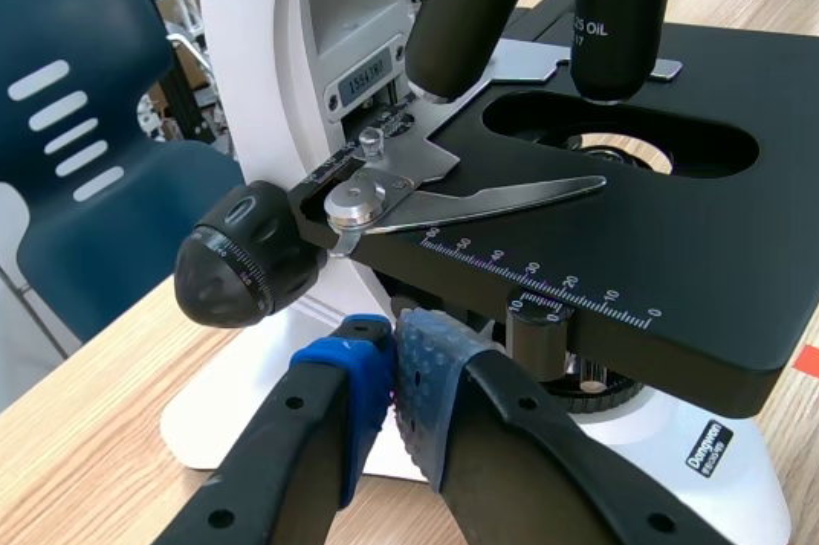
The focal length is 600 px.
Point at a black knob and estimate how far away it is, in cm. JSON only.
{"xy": [246, 266], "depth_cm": 23.7}
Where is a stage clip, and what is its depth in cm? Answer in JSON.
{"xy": [489, 199], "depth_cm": 16.5}
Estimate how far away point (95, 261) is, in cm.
108.2
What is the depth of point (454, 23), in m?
0.143
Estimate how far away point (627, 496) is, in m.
0.073
